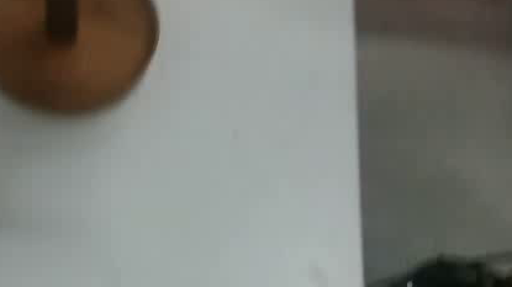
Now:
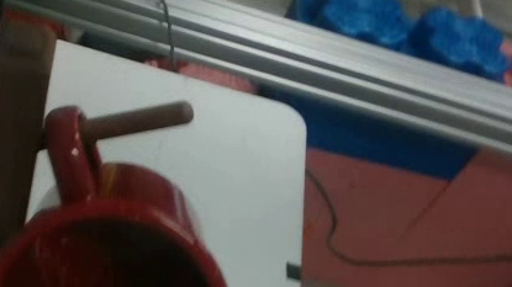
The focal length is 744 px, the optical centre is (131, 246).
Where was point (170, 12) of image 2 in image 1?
out of view
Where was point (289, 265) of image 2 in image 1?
out of view
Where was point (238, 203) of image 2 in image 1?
out of view
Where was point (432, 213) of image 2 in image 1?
out of view
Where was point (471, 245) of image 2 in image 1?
out of view
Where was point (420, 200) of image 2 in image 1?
out of view
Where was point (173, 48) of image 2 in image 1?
out of view
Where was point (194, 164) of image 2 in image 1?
out of view
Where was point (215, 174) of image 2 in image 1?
out of view
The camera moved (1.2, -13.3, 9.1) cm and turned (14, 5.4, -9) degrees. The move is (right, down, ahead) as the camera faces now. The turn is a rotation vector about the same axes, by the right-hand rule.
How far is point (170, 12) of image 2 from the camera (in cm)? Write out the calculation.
In image 1: out of view, so can't triangulate
Depth ≈ 91.5 cm
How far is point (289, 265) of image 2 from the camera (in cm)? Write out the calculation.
In image 1: out of view, so can't triangulate
Depth ≈ 64.5 cm
